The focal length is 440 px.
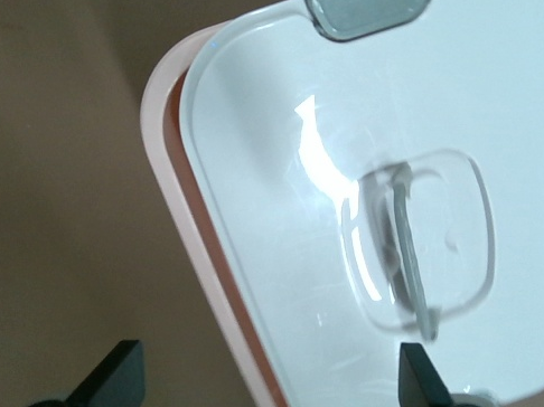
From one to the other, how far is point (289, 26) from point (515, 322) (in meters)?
0.252

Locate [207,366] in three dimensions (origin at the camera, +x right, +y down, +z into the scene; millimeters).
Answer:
(-64, 165, 441)

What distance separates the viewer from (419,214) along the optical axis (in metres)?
0.274

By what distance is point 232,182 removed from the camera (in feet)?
0.841

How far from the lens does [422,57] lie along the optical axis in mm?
243

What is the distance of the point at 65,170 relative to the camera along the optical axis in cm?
38.2

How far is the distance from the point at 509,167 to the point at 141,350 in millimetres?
237

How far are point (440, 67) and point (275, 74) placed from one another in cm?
9.6

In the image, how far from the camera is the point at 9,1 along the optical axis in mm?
338

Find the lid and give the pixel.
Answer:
[308,158]

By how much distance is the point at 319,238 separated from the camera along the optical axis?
0.272m

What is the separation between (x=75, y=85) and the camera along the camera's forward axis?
1.175ft

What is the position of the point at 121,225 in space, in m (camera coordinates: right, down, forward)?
(-0.134, 0.020, 0.396)

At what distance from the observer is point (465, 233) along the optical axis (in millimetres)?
279

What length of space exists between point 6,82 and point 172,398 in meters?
0.331

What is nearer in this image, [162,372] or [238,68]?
[238,68]

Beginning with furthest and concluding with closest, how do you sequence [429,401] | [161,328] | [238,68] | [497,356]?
[161,328], [497,356], [238,68], [429,401]
